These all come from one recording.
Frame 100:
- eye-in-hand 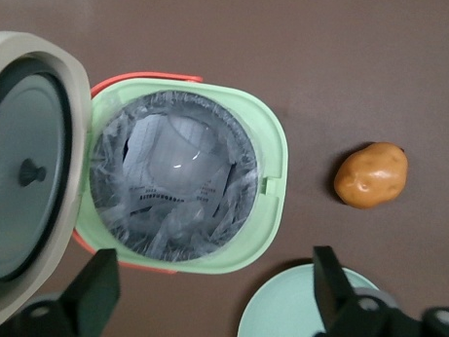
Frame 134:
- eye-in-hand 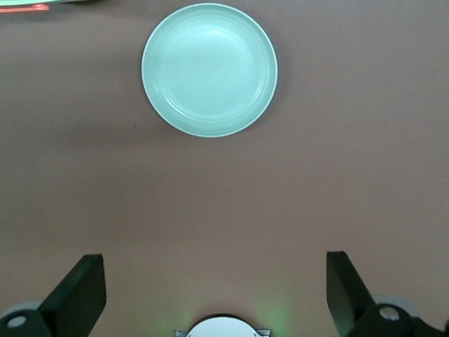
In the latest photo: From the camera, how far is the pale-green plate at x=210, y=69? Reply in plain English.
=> 565 millimetres from the camera.
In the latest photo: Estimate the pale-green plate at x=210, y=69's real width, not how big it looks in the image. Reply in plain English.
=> Approximately 201 millimetres.
